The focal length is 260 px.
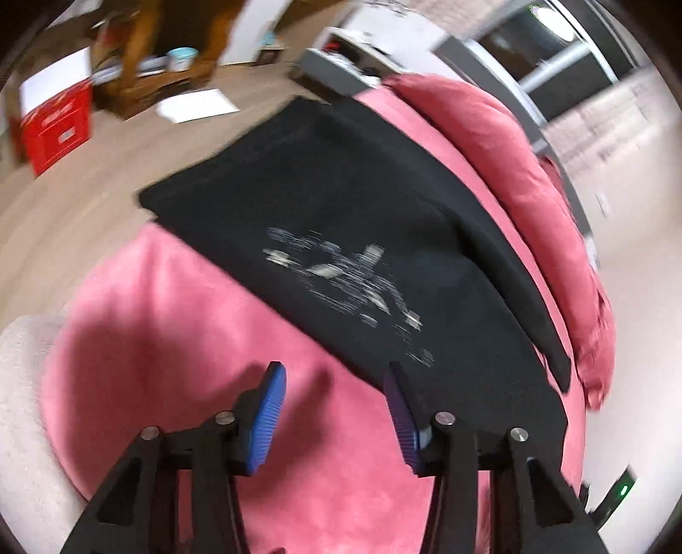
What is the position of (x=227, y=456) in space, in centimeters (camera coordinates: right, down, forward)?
(-3.1, 4.5, 6.1)

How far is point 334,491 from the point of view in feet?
0.437

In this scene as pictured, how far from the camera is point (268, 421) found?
0.088 metres

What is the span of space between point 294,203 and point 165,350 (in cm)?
13.9

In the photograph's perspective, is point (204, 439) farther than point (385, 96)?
No

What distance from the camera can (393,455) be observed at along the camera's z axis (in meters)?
0.164

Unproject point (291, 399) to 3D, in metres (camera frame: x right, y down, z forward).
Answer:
(-0.026, 0.060, 0.145)

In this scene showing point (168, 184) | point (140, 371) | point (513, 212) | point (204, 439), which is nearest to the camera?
point (204, 439)

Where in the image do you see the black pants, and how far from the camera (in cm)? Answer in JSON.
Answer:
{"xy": [341, 204], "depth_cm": 21.5}

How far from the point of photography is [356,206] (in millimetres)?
223

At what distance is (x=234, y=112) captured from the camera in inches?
33.84

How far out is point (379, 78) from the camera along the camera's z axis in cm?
119.7

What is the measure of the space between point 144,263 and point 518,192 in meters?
0.791

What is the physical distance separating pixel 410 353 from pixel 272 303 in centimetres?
11.5

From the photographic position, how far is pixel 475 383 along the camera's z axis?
0.779 feet

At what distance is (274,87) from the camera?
1.089m

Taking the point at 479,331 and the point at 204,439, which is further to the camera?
the point at 479,331

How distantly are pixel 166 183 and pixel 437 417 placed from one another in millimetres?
215
